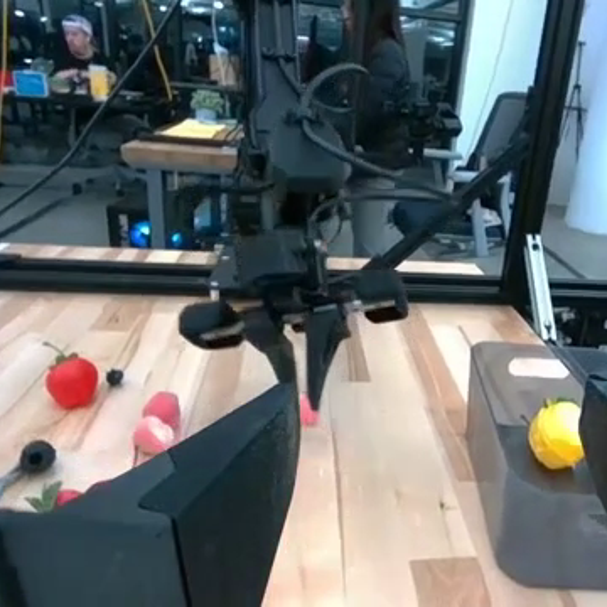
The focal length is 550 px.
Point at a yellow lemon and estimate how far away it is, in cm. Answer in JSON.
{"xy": [555, 424], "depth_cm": 44.0}
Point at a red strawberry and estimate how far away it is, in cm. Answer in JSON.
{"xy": [71, 380], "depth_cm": 47.1}
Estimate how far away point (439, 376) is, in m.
0.592
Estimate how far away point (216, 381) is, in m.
0.537
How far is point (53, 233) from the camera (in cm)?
311.1
